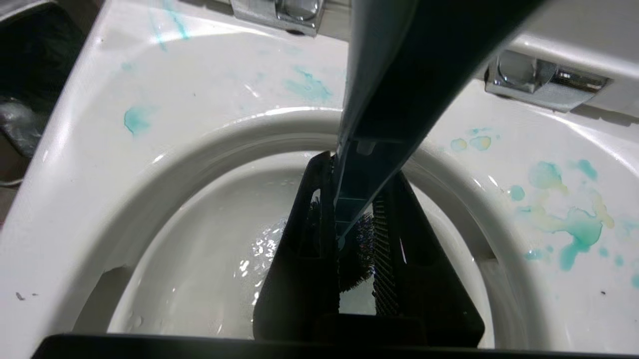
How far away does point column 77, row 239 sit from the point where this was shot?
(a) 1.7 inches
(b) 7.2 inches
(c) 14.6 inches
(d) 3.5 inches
(b)
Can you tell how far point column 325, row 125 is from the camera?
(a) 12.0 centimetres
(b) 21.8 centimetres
(b)
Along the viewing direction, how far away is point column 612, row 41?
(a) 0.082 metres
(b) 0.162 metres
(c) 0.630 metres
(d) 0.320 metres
(b)
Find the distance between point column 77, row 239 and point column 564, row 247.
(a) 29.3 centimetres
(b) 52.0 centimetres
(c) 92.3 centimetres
(a)
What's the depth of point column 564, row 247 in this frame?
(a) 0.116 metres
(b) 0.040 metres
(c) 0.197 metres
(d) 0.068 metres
(c)
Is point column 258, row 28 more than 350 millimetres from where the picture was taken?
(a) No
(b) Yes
(a)
